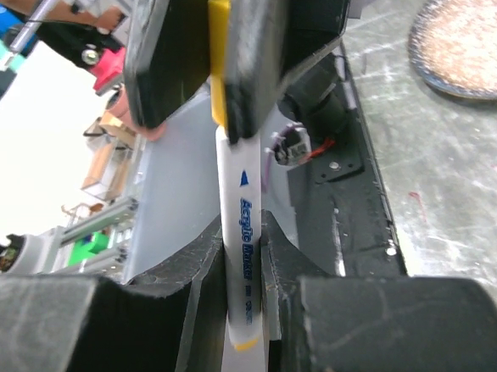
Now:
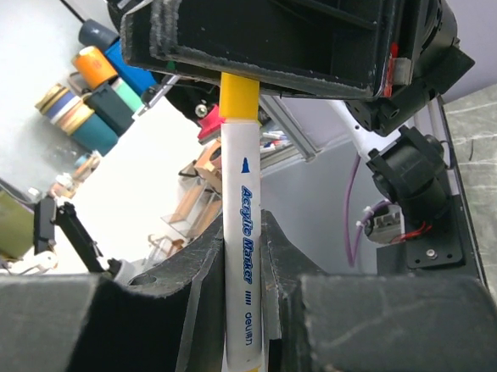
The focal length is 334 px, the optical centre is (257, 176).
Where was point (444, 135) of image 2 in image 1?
[339, 51]
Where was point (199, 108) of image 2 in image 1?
[87, 53]
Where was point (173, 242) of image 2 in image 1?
[91, 208]
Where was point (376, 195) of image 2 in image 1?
[281, 118]
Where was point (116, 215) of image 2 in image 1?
[17, 190]
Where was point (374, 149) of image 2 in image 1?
hidden
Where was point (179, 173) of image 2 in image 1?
[84, 134]
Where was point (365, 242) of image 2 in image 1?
[276, 167]
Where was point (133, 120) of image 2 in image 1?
[12, 79]
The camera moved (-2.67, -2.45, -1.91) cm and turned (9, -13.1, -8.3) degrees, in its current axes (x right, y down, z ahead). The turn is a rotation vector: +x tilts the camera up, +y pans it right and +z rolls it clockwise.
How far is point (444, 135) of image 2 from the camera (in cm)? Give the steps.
Match in image 1: (339, 51)
Lens distortion: small
Corrected for the turn = (339, 51) rotated by (-9, 13.1, 8.3) degrees = (435, 119)
Shift in y = 119 − 135 = -16 px
Pixels from centre = 119 − 176 = -57 px
Depth = (focal length × move down − pixels from centre × move ahead) / shift = (334 × (-2.45) − (-57) × (-1.91)) / (-16) = (-818.3 − 108.87) / (-16) = -927.17 / (-16) = 57.9 cm
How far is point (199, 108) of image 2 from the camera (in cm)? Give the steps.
Match in image 1: (87, 53)
Lens distortion: small
Corrected for the turn = (87, 53) rotated by (-9, 13.1, 8.3) degrees = (193, 102)
Shift in x = 193 − 199 = -6 px, too small to triangulate
Depth ≈ 140.3 cm
